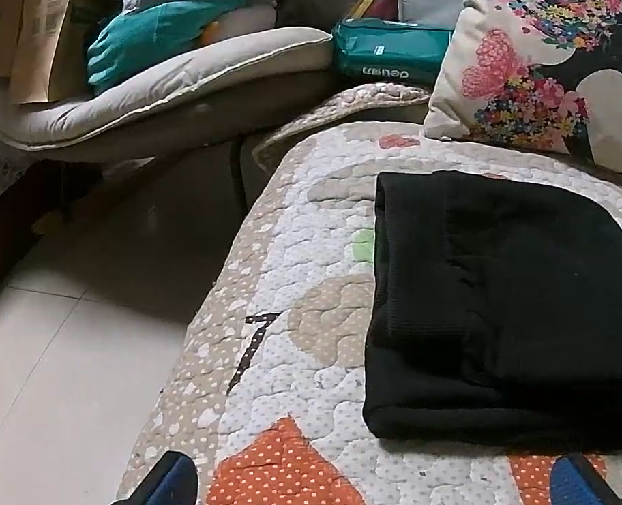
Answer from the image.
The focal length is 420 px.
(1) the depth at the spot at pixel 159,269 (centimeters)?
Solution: 86.3
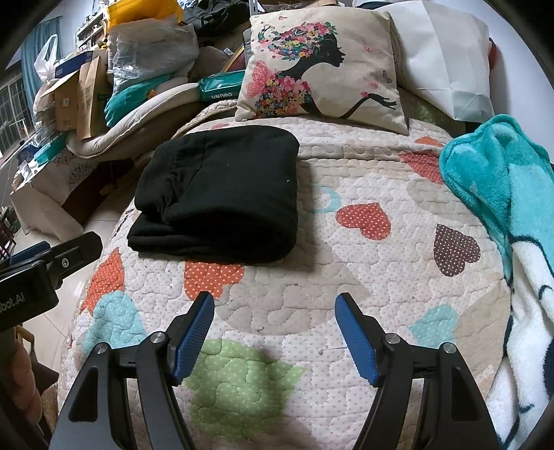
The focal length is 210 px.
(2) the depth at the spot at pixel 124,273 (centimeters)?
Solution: 19.5
